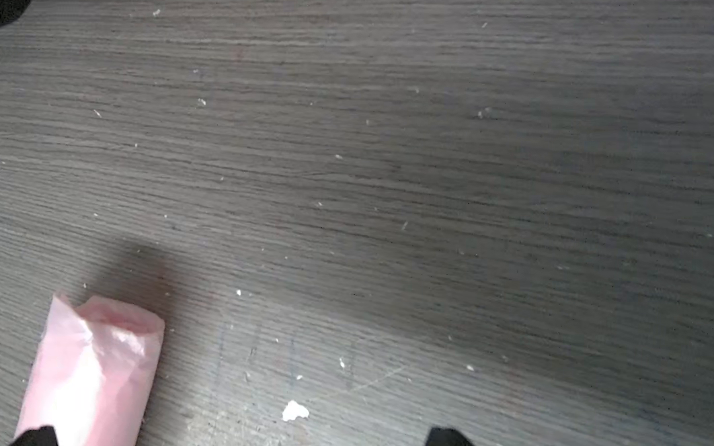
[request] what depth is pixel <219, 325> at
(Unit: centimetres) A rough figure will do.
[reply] Somewhere near 19 cm.
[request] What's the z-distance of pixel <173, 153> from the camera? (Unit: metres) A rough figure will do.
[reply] Somewhere near 0.20 m.
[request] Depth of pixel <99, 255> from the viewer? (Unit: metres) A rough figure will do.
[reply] 0.20 m from the camera.
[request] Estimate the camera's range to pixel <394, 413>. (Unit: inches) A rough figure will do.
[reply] Depth: 7 in.
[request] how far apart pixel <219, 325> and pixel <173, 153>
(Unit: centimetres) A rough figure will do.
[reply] Straight line: 8 cm.
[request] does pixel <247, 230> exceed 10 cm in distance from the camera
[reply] Yes.
